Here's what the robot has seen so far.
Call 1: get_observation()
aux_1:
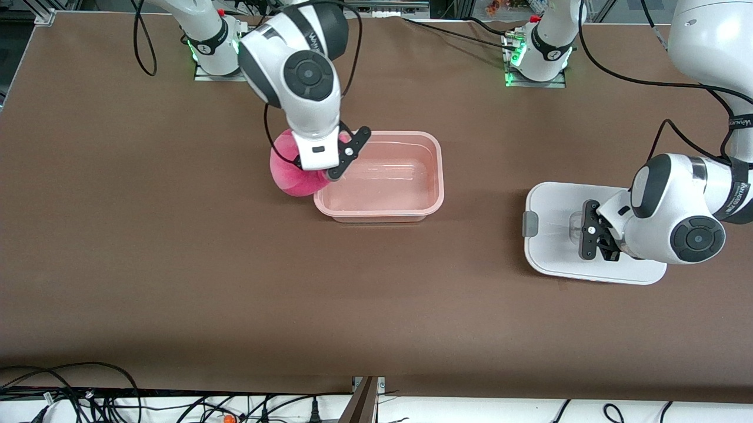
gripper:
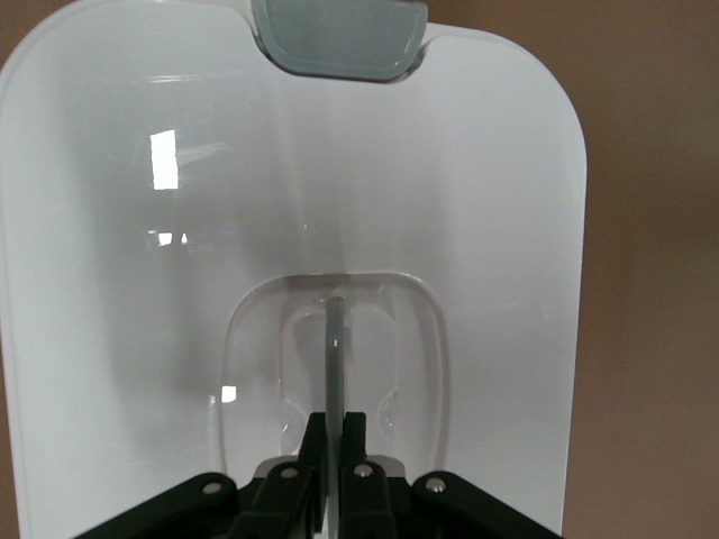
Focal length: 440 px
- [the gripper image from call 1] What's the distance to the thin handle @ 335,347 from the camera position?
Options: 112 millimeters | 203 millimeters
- 203 millimeters
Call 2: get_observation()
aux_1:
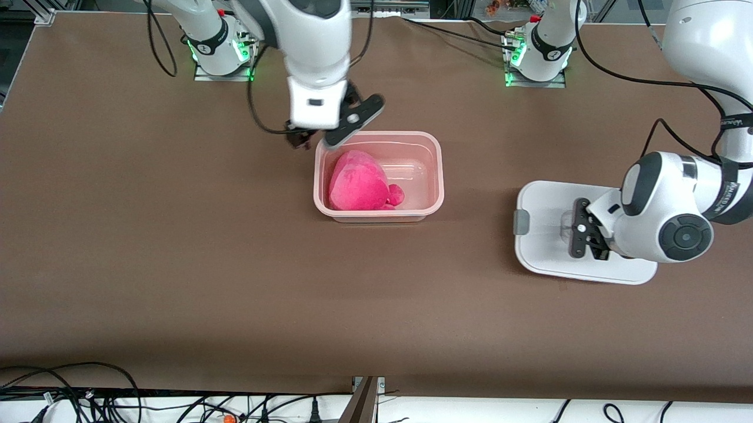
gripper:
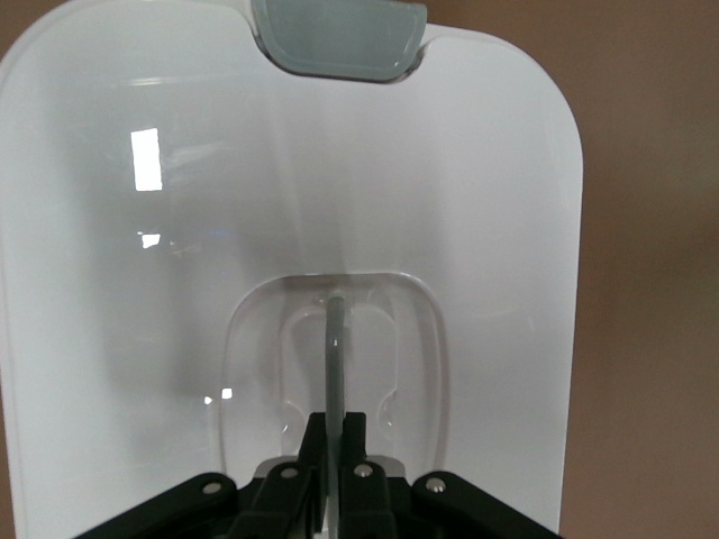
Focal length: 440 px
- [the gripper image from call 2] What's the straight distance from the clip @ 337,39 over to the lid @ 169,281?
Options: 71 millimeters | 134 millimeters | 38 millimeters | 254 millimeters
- 134 millimeters
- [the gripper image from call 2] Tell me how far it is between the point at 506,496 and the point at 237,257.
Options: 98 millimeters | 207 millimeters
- 207 millimeters
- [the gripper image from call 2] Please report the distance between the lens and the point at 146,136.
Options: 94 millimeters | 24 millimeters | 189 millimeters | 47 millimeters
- 189 millimeters
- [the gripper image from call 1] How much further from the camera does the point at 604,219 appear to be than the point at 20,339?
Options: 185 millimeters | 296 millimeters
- 185 millimeters
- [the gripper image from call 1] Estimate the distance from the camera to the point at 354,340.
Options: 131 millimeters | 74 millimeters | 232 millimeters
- 232 millimeters
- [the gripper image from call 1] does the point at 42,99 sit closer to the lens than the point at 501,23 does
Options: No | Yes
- Yes
